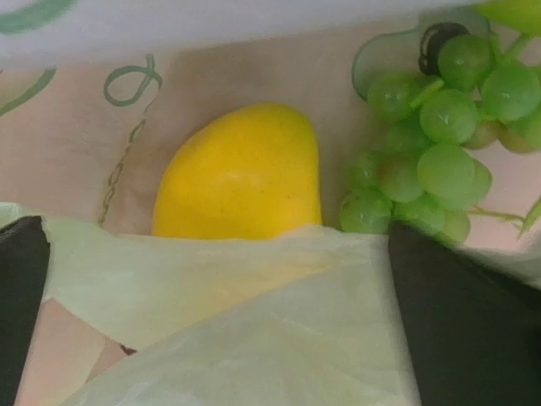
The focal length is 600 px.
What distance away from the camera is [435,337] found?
120 millimetres

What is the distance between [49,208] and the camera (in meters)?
0.219

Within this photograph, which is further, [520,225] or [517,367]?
[520,225]

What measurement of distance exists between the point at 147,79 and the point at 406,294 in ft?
0.373

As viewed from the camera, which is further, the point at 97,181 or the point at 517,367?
the point at 97,181

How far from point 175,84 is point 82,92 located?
0.032 m

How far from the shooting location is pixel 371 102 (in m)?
0.225

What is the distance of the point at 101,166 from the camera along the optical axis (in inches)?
8.45

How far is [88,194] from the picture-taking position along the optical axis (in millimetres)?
220

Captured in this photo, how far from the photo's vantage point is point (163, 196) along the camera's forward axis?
0.210m

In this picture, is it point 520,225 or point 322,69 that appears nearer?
point 322,69

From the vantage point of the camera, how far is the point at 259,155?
0.652 feet

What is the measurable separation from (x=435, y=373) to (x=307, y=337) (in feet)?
0.181

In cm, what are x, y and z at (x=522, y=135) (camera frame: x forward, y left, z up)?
(22.3, -9.0, 2.5)

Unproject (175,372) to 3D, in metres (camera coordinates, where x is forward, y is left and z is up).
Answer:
(0.167, 0.027, -0.047)

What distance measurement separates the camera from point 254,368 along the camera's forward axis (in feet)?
0.553

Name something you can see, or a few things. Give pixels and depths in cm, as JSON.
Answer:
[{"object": "mango", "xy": [236, 172], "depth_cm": 19.8}]

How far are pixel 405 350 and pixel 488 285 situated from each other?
4.3 cm
